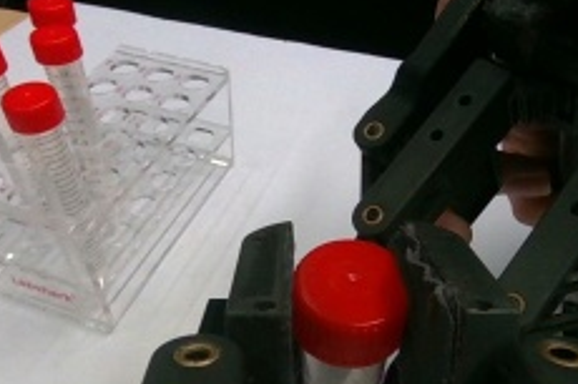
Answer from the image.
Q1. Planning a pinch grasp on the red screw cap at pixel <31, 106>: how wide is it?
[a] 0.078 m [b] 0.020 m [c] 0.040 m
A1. b

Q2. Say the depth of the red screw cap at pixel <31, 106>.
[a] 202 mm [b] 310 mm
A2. a

